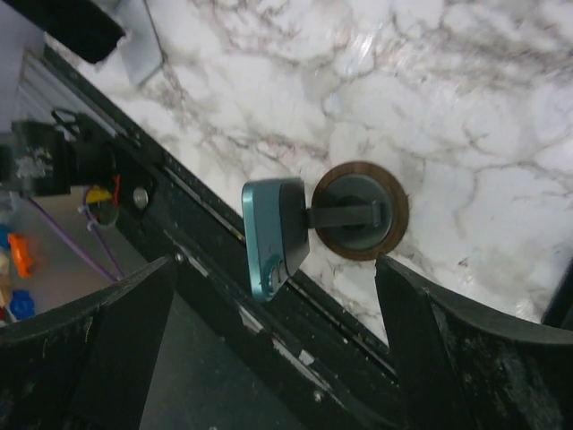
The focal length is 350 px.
Pixel (261, 143) — depth?
Answer:
around 0.378 metres
Work out how far pixel (326, 179) is from pixel (115, 86).
Answer:
around 0.354 metres
What distance is there between pixel (158, 372) and pixel (447, 65)?
Answer:
around 0.533 metres
Distance of pixel (418, 61) from the lens?
Answer:
around 0.289 metres
Given 0.8 metres, is pixel (326, 179) nearer the camera than that? (Y/N)
Answer:
Y
Which is farther from the spot the photo was taken from, pixel (447, 65) or pixel (158, 372)?
Answer:
pixel (158, 372)
